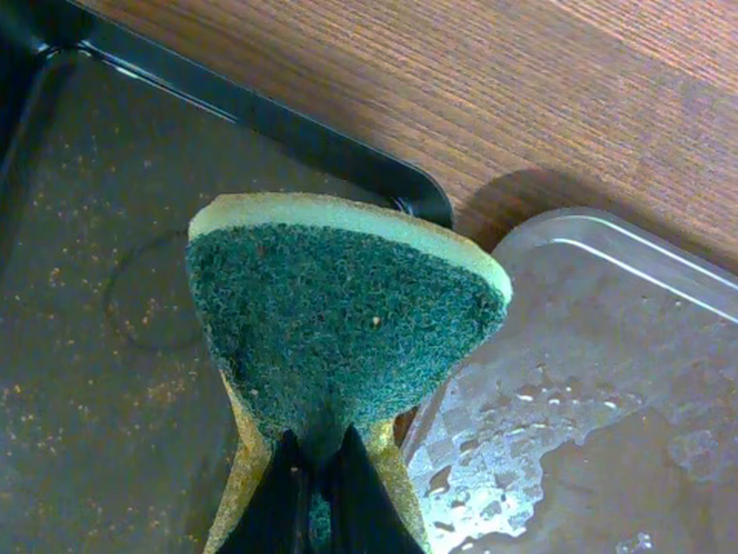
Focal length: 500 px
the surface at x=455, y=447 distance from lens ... 24.7 cm
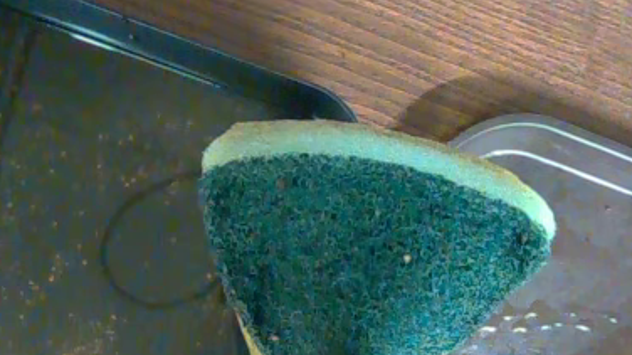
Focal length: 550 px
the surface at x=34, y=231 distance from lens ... 22.3 cm
